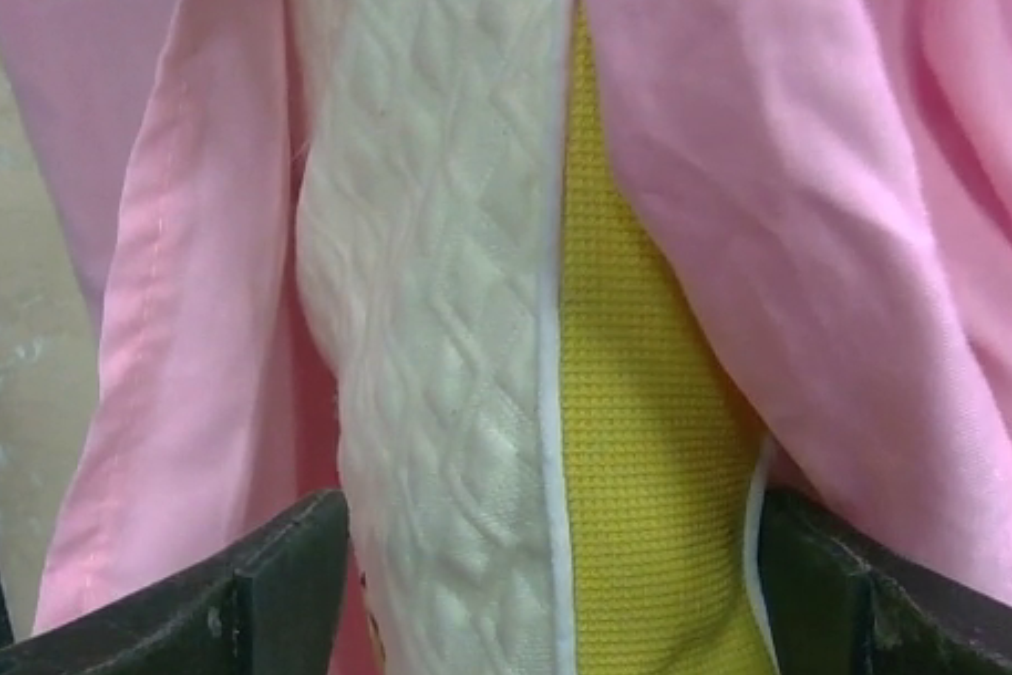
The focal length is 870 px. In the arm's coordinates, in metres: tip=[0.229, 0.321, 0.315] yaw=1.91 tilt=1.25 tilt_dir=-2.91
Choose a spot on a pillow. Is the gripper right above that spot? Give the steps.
Pillow: pixel (443, 355)
Spot straight below the gripper: (550, 504)
Offset right in the picture ≈ -0.024 m
Offset up in the picture ≈ 0.013 m
Picture right, in the arm's axes = (cos(yaw), sin(yaw)) = (cos(1.91), sin(1.91)) = (-0.333, 0.943)
Picture up, in the arm's axes = (-sin(yaw), cos(yaw)) = (-0.943, -0.333)
Move = offset right × picture right + offset up × picture up = -0.024 × (-0.333, 0.943) + 0.013 × (-0.943, -0.333) = (-0.004, -0.027) m
Target = tip + move = (0.229, 0.321) + (-0.004, -0.027) = (0.225, 0.294) m
Distance to move = √((-0.004)² + (-0.027)²) = 0.027 m
Lined up (within 0.02 m)? 0.027 ≥ 0.02, so no
